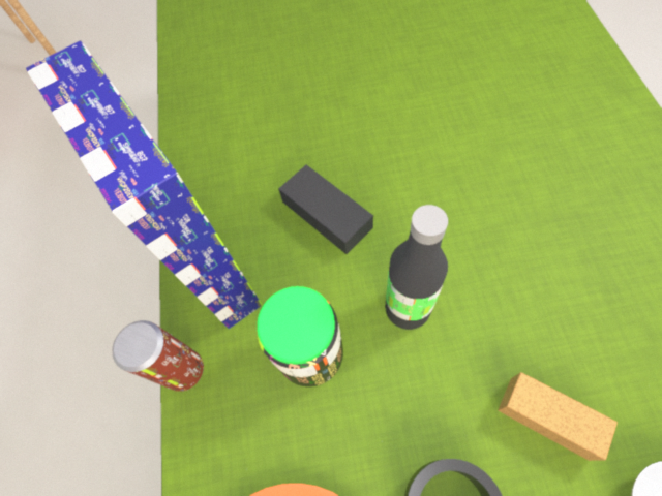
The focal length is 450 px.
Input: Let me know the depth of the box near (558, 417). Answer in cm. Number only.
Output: 47.8
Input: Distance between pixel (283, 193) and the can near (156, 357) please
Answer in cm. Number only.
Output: 28.7
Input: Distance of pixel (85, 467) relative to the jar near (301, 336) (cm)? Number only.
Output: 104.9
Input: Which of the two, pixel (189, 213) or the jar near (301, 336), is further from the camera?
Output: jar near (301, 336)
